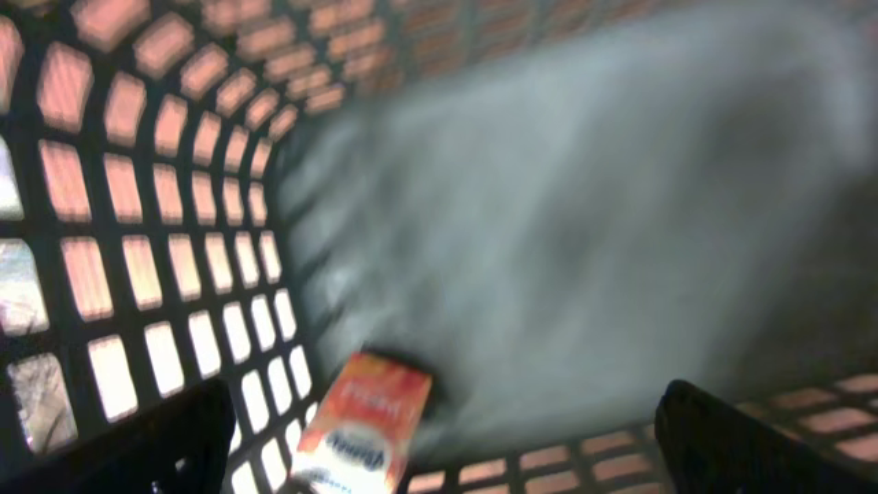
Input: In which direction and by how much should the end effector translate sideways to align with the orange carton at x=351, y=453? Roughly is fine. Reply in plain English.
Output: Best guess: 4 cm left.
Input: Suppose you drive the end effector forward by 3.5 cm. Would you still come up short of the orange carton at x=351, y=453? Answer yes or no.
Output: Yes
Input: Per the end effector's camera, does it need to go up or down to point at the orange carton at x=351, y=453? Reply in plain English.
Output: In the picture, down.
